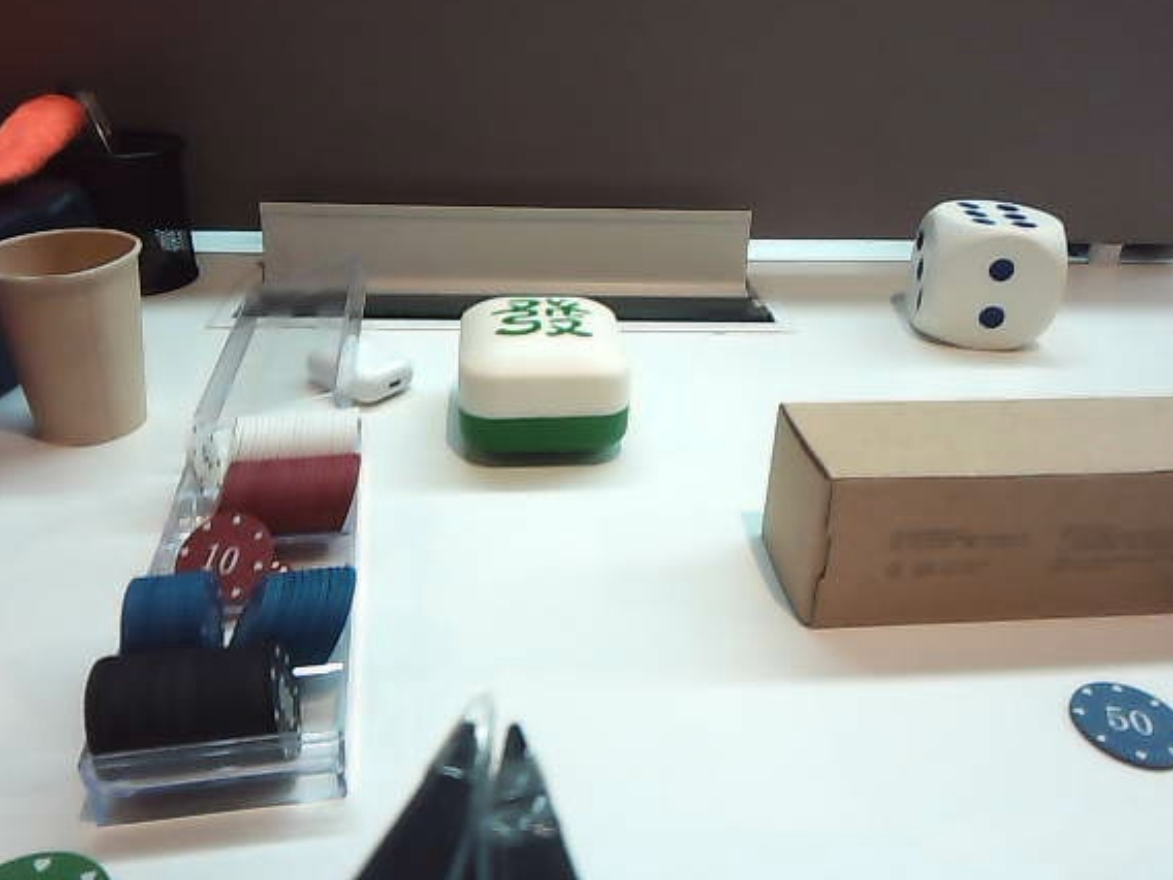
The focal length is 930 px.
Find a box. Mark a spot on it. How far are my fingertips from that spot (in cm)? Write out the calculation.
Where the fingertips would meet: pixel (485, 762), depth ≈ 9.5 cm
Box: pixel (994, 509), depth ≈ 35.4 cm
Forward = object depth − fingertip depth = 35.4 − 9.5 = 25.9 cm
Right of the fingertips ≈ 16.6 cm
Down from the fingertips ≈ 0.8 cm
Straight-line distance = √(forward² + right² + down²) = √(25.9² + 16.6² + 0.8²) = 30.8 cm
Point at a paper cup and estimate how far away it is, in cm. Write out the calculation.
Position in the image: (65, 333)
Edge pixels: (56, 230), (62, 445)
Size in the image = √((62 − 56)² + (445 − 230)²) = 215 px
Real size ≈ 10.9 cm
Distance = focal length × real size ÷ size in the image = 930 × 10.9 ÷ 215 = 47.1 cm
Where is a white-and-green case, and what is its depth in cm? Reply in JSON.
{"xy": [540, 374], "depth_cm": 44.8}
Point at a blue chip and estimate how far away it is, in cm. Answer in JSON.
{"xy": [1132, 724], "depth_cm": 32.6}
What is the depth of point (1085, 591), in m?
0.375
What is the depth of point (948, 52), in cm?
69.5
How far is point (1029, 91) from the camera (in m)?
0.713
